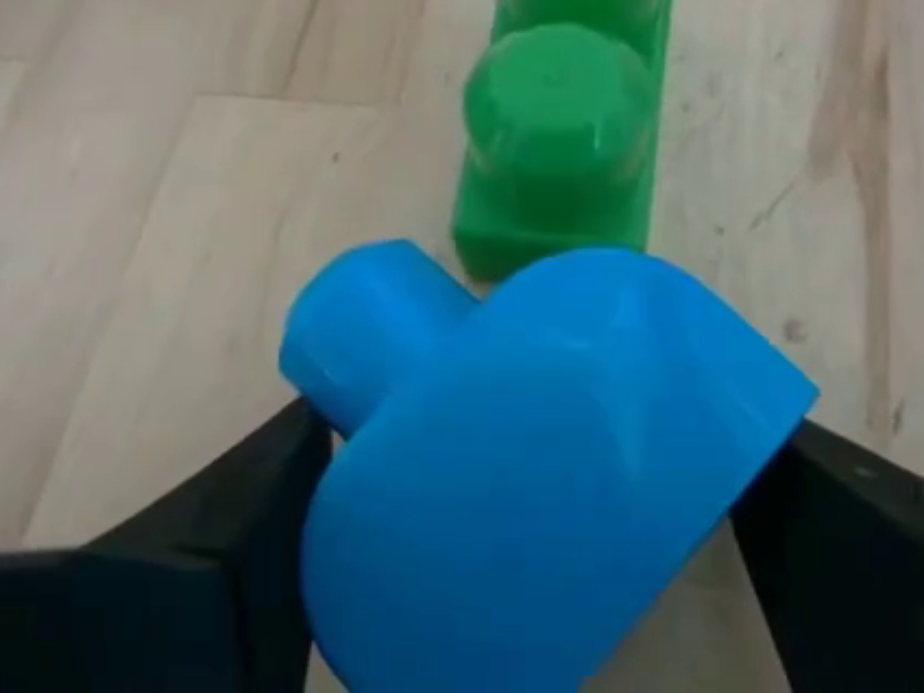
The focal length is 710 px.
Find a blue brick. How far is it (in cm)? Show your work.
Location: (535, 463)
Opposite edges: (327, 466), (763, 466)
Apparent size = 763 - 327 = 436 px
Physical size ≈ 4.3 cm
Depth = focal length · physical size / apparent size = 710 · 4.3 / 436 = 7.0 cm
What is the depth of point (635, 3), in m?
0.100
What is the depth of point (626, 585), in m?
0.067
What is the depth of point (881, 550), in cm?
6.8
